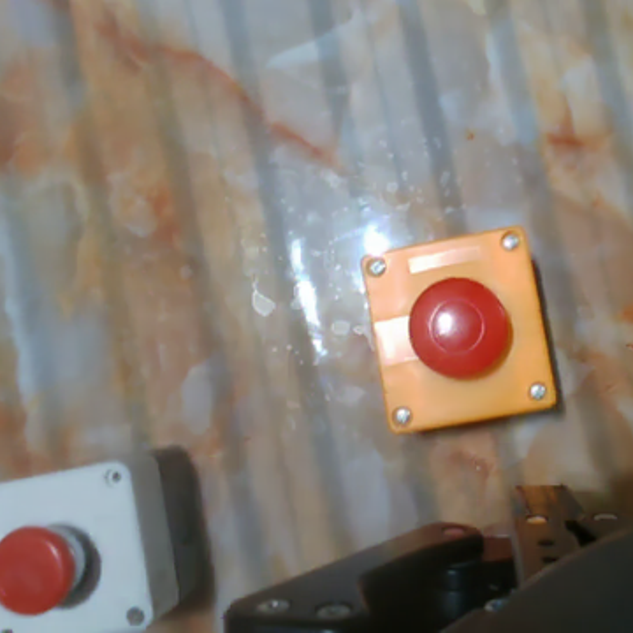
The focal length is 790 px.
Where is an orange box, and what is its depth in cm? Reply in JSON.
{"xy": [431, 401], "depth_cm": 33.6}
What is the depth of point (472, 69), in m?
0.407
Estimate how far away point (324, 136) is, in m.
0.412
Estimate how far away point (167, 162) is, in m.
0.419
